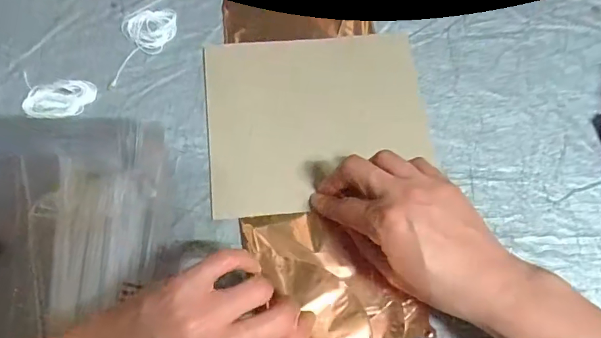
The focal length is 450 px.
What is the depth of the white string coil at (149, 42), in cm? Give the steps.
Edge pixels: (174, 11), (108, 89)
Real size: about 9.5 cm
Size in the image = sqrt((174 - 108)^2 + (89 - 11)^2) = 102 px
Depth = focal length * real size / size in the image = 450 * 9.5 / 102 = 41.9 cm
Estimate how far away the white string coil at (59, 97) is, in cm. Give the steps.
Edge pixels: (24, 80), (97, 91)
Real size: about 6.5 cm
Size in the image = sqrt((97 - 24)^2 + (91 - 80)^2) = 74 px
Depth = focal length * real size / size in the image = 450 * 6.5 / 74 = 39.5 cm
